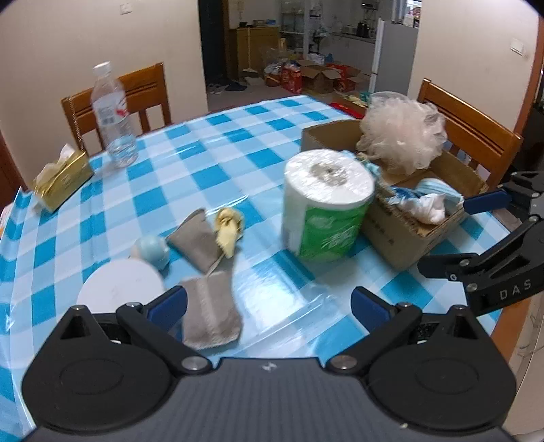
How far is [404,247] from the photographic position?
0.266 metres

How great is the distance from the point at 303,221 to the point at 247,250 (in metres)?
0.092

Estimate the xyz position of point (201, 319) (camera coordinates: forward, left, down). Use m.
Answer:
(0.236, 0.067, 0.089)

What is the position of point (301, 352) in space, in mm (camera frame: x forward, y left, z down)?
(235, -32, 125)

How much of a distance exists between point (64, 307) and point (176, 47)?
2029mm

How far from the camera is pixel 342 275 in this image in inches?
11.68

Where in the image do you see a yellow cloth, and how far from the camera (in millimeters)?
(229, 227), 308 millimeters

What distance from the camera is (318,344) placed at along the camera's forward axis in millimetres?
240

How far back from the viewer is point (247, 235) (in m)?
0.340

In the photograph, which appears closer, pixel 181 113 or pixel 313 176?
pixel 313 176

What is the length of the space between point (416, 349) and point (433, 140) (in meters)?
0.419

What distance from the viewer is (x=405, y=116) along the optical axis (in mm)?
345

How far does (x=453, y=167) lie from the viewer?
1.251 feet

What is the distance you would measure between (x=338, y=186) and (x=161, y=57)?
2005 mm

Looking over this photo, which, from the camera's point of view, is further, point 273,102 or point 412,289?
point 273,102

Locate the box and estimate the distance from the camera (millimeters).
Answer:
(394, 234), 275 millimeters

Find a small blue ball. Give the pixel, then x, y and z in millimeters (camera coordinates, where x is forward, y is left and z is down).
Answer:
(153, 250), at (273, 135, 24)

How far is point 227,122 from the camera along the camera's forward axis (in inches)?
22.95

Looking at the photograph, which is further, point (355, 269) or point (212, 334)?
point (355, 269)

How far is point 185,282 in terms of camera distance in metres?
0.276
